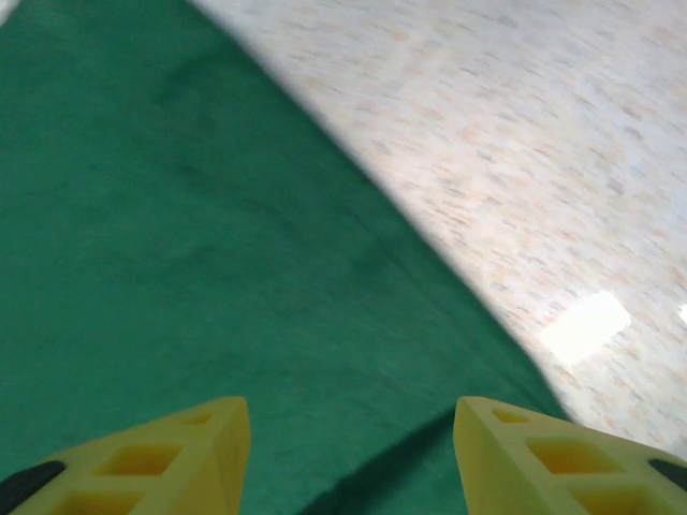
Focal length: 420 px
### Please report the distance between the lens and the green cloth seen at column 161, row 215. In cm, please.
Looks like 26.0 cm.

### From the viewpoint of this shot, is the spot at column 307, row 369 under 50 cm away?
Yes

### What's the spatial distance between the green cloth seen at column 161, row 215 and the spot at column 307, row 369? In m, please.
About 0.132 m apart.

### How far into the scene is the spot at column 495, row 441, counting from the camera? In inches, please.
2.7 in or so.

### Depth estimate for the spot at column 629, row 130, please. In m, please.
Around 0.202 m.

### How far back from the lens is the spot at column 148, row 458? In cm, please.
Close to 7.2 cm.

